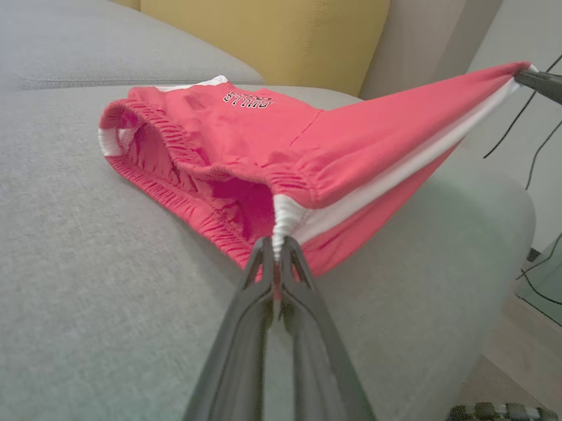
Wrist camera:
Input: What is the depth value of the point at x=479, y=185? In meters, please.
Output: 0.373 meters
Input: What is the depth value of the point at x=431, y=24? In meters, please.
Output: 0.768 meters
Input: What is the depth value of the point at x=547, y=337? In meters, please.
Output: 0.827 meters
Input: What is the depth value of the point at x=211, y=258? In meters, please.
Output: 0.165 meters
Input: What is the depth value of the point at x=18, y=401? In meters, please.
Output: 0.095 meters
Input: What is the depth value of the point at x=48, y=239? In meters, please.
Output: 0.146 meters
